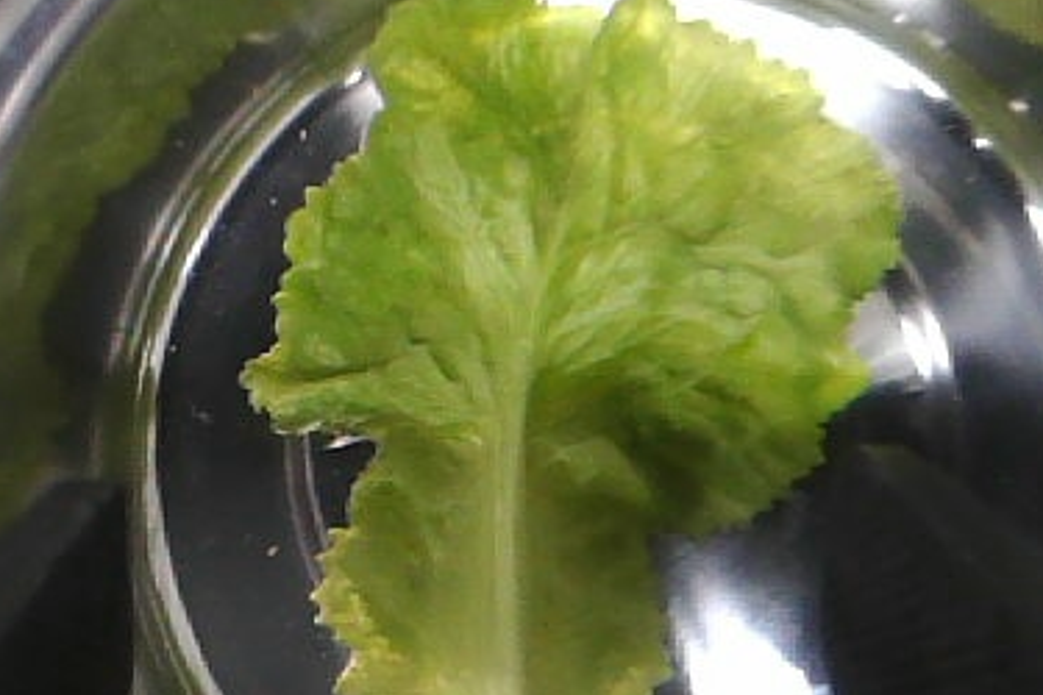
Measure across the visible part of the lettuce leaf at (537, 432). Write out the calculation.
True span ≈ 9.5 cm
Opposite edges: (283, 289), (709, 529)
Span in the image = sqrt((709 - 283)^2 + (529 - 289)^2) = 489 px
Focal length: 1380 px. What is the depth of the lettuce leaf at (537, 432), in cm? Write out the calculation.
Distance = focal length * true span / span in the image = 1380 * 9.5 / 489 = 26.8 cm
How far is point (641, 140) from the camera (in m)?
0.27
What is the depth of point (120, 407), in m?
0.26
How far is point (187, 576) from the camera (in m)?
0.26
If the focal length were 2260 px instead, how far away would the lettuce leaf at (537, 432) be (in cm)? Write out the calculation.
Distance = focal length * true span / span in the image = 2260 * 9.5 / 489 = 43.9 cm
